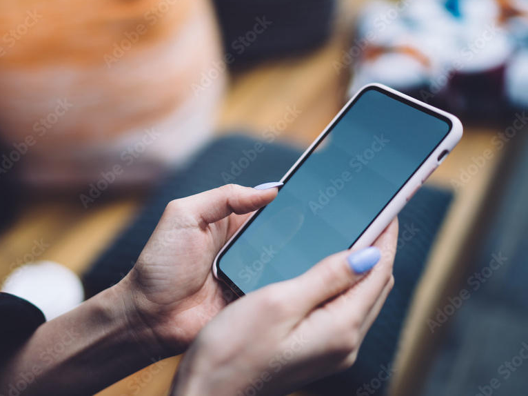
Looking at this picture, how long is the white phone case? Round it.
about 0.15 m
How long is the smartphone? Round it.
about 0.15 m
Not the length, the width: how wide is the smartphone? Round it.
about 0.06 m
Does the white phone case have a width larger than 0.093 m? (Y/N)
N
